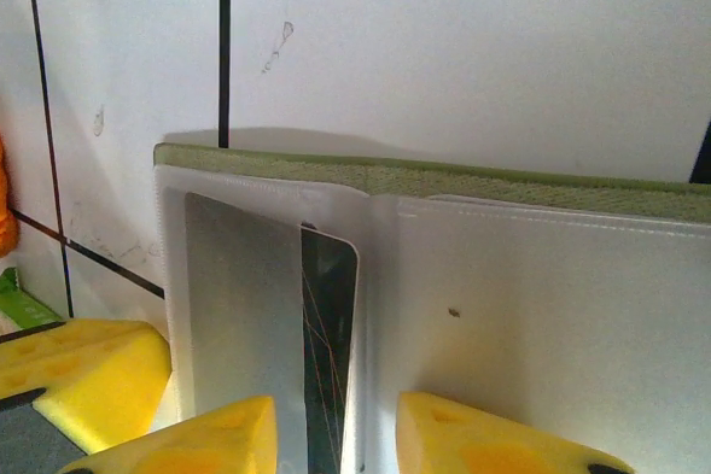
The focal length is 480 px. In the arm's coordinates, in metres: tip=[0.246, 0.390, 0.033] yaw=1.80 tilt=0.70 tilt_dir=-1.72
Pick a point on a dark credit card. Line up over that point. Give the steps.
Dark credit card: at (327, 311)
Going straight down, the gripper lands at: (351, 407)
Offset right in the picture ~ -0.004 m
Offset up in the picture ~ 0.021 m
Picture right, in the arm's axes = (cos(yaw), sin(yaw)) = (cos(1.80), sin(1.80)) = (-0.227, 0.974)
Picture up, in the arm's axes = (-sin(yaw), cos(yaw)) = (-0.974, -0.227)
Move = offset right * picture right + offset up * picture up = -0.004 * (-0.227, 0.974) + 0.021 * (-0.974, -0.227) = (-0.020, -0.009) m
New position = tip + move = (0.246, 0.390) + (-0.020, -0.009) = (0.226, 0.381) m
Distance to move = sqrt((-0.020)**2 + (-0.009)**2) = 0.022 m
Lined up to begin with (within 0.02 m)? 0.022 >= 0.02, so no
